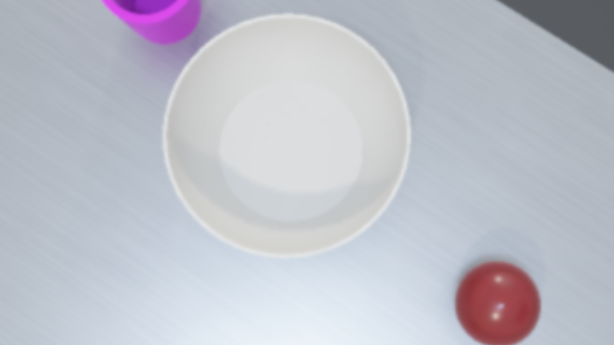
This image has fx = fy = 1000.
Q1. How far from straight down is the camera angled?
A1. ~8°

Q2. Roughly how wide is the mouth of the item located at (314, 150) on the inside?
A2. ~0.115 m

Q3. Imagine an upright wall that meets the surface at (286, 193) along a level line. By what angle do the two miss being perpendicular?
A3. ~0°

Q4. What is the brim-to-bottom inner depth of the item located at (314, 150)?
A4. ~0.050 m

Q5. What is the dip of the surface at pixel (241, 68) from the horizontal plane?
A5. ~61°

